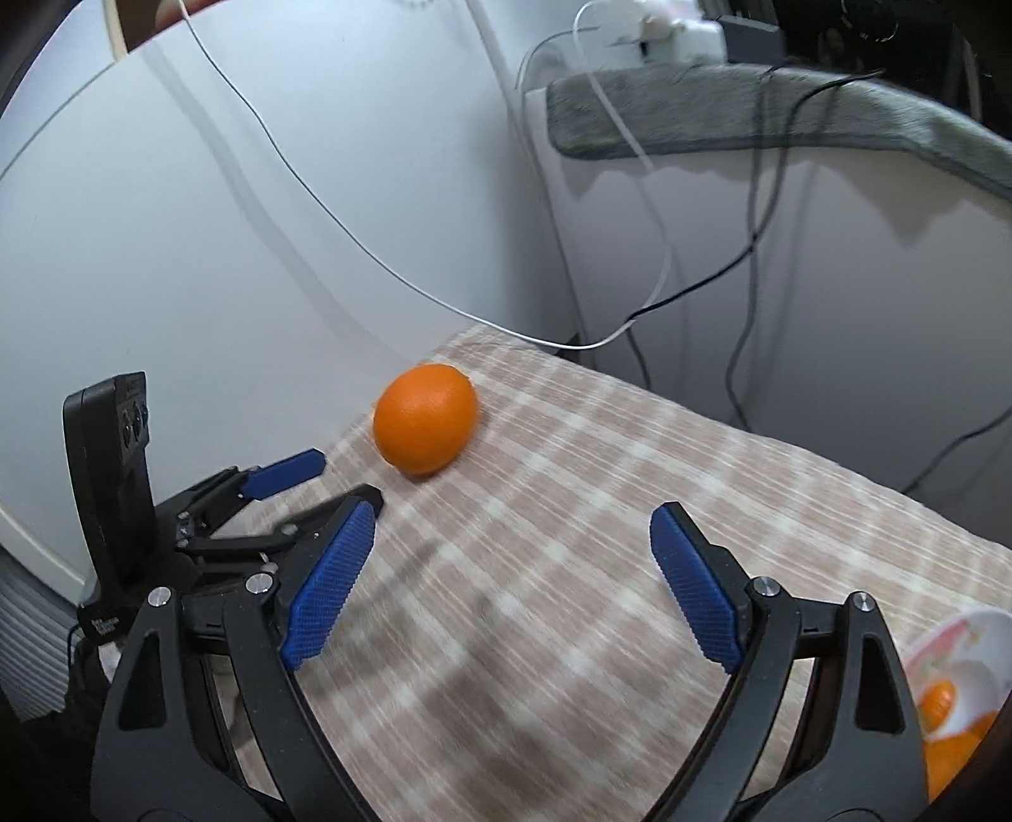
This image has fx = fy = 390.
**Suppose the cloth seen at <511, 660> doesn't move. Would the orange seen at <427, 412> have to travel farther from the camera or closer to the camera to reach it?**
Closer.

**With the cloth seen at <511, 660> as the fixed target, is the orange seen at <427, 412> moved down or up in the image?**
Down.

**Is the width of the orange seen at <427, 412> larger than 33 mm? (yes/no)**
Yes.

